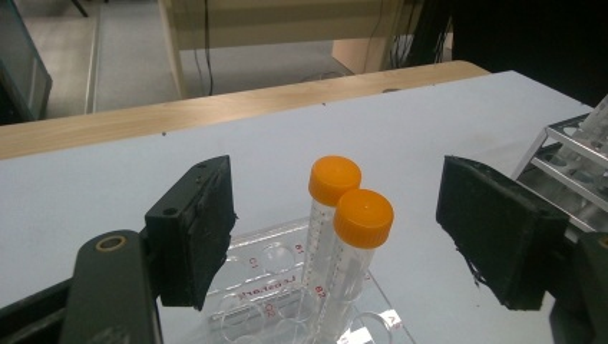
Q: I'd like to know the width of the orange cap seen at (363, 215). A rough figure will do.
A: 20mm
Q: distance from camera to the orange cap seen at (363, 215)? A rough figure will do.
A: 110mm
